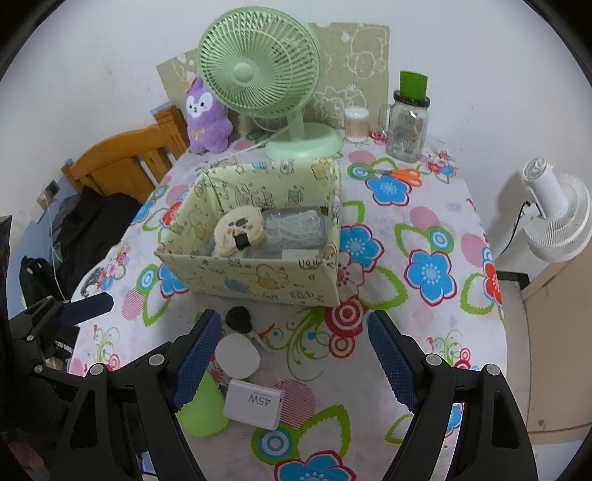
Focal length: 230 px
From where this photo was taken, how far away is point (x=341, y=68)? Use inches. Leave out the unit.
15.0
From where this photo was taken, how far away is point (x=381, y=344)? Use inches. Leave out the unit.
3.8
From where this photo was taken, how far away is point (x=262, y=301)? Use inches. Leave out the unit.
11.1
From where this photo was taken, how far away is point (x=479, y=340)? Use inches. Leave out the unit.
7.9
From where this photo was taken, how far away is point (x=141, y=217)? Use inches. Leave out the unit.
17.0
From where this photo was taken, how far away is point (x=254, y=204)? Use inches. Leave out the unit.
13.1
